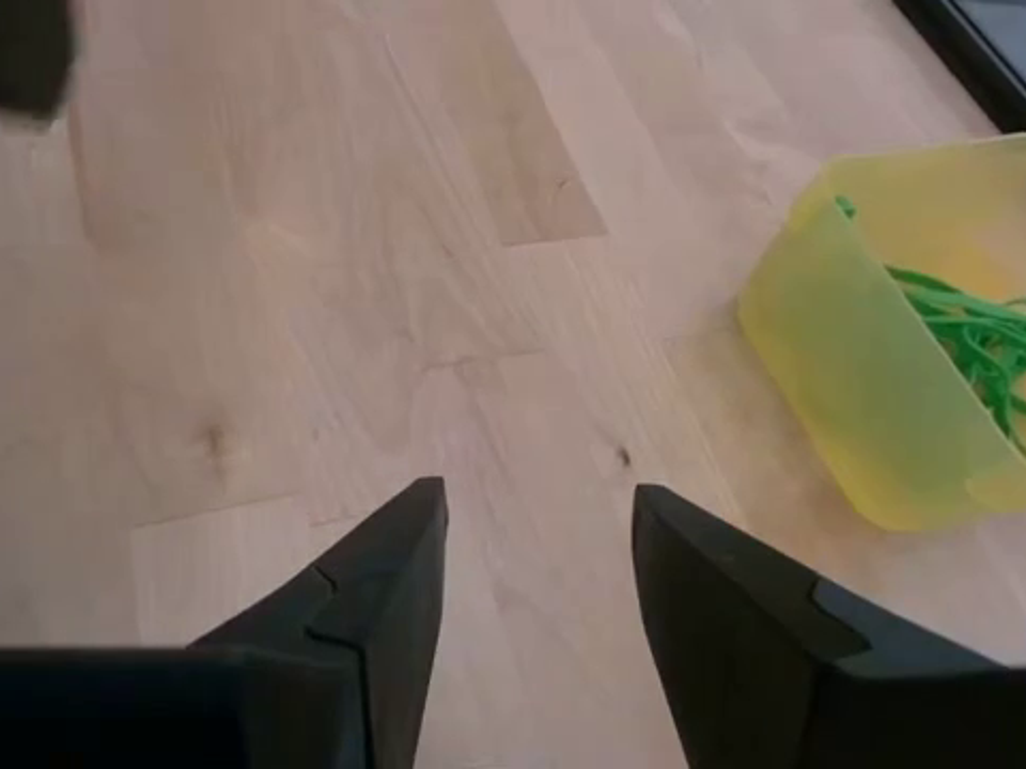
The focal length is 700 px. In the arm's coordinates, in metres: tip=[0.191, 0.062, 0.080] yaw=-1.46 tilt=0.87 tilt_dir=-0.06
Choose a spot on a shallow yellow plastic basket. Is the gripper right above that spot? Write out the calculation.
Shallow yellow plastic basket: pixel (1016, 214)
Going straight down, the gripper lands at: (449, 617)
Gap right in the image ~ 0.268 m
Gap up in the image ~ 0.196 m
Image right, in the arm's axes = (cos(yaw), sin(yaw)) = (cos(-1.46), sin(-1.46)) = (0.111, -0.994)
Image up, in the arm's axes = (-sin(yaw), cos(yaw)) = (0.994, 0.111)
Move = gap right * image right + gap up * image up = 0.268 * (0.111, -0.994) + 0.196 * (0.994, 0.111) = (0.225, -0.245) m
New position = tip + move = (0.191, 0.062) + (0.225, -0.245) = (0.416, -0.183) m
Length of the move = sqrt(0.225**2 + (-0.245)**2) = 0.333 m
Lined up (within 0.02 m)? 0.333 >= 0.02, so no
